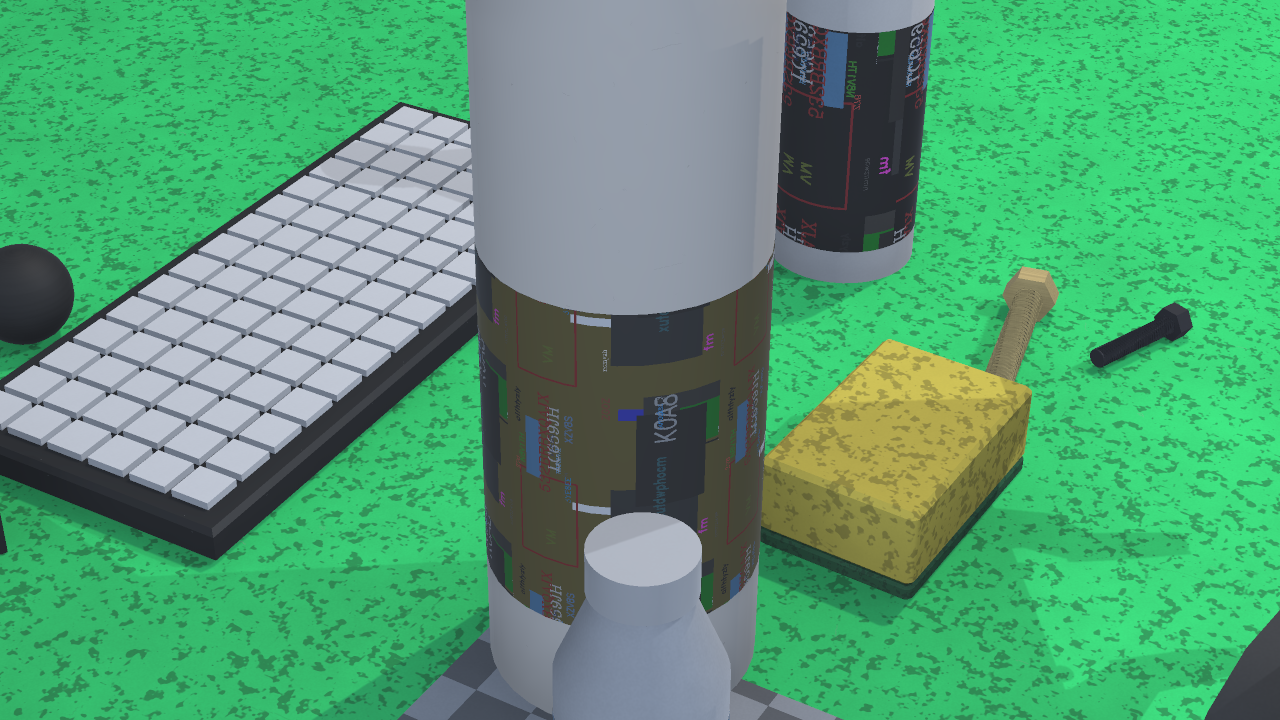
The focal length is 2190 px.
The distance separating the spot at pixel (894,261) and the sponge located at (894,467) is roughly 19.0 cm.
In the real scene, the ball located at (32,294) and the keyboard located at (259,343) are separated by 9.1 cm, point to point.
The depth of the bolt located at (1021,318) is 86.7 cm.
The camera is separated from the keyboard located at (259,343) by 84.3 cm.
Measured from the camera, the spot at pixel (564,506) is 64.6 cm away.
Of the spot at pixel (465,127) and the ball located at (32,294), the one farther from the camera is the spot at pixel (465,127).
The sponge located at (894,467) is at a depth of 74.6 cm.
